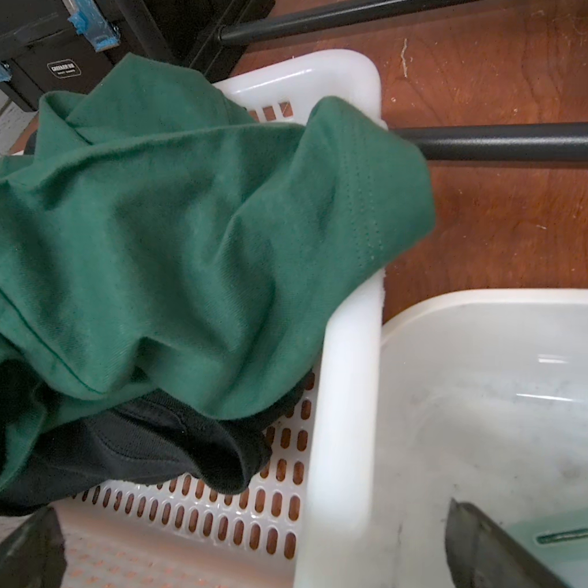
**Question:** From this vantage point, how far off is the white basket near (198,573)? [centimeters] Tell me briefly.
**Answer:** The white basket sits about 18.8 centimeters away.

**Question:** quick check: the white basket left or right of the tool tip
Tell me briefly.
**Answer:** Looks like left.

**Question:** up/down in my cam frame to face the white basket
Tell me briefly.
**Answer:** Shift down, then it points at the white basket.

